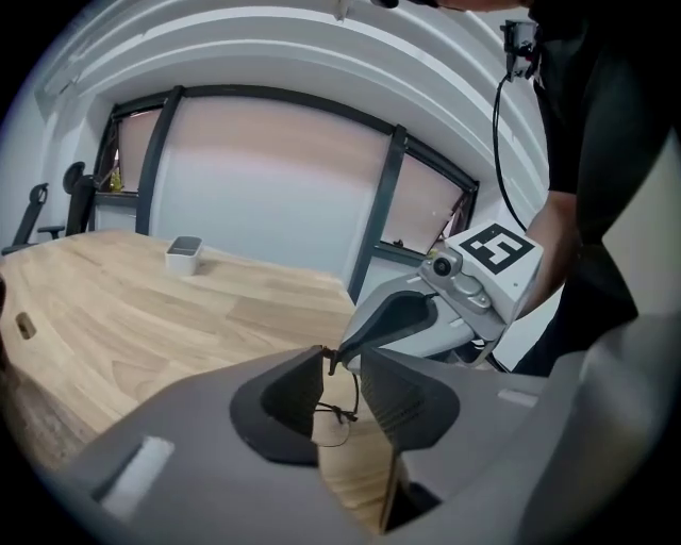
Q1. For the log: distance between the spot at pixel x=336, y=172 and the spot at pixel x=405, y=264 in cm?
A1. 86.8

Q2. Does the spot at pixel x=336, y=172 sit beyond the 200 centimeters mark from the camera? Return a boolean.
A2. False

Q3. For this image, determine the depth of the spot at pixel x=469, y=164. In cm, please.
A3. 97.9

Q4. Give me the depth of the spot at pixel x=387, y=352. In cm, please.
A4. 9.4

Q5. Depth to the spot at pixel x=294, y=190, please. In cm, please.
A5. 97.9

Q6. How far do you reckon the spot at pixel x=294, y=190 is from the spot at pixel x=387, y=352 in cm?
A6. 111.3

